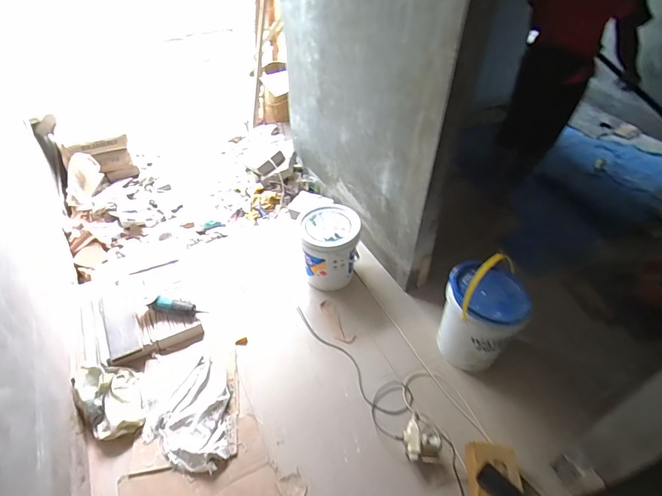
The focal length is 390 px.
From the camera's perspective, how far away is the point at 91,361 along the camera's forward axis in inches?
60.79

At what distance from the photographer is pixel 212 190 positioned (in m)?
2.422

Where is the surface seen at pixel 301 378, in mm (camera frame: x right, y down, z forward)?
(-123, 546, 1622)

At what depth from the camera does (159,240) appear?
2.137 m

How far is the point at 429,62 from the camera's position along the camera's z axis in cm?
120.5

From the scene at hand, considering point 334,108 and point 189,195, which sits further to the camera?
point 189,195

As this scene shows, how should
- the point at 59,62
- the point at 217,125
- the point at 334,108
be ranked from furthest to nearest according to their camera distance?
the point at 217,125
the point at 59,62
the point at 334,108

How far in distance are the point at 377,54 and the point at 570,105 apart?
956 mm

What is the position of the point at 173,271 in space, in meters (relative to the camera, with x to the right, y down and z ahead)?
(-0.790, 0.118, 1.942)

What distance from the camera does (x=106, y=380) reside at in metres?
1.496

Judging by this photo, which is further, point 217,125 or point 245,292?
point 217,125

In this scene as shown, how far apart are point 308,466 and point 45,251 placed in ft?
5.754

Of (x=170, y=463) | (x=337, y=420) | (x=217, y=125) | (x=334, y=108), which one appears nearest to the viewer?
(x=170, y=463)

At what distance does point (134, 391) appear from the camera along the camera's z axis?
1.524 metres

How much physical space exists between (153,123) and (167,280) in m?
1.225

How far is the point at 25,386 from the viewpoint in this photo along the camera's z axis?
1.133 metres

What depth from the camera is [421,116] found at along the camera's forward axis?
1341mm

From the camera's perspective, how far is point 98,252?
2048 mm

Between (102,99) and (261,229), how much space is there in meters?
1.281

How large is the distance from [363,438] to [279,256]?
101.8cm

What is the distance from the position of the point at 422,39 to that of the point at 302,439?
144.5cm

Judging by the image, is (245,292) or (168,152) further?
(168,152)

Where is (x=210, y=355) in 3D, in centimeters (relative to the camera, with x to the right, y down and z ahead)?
(-49.9, 44.4, 159.8)
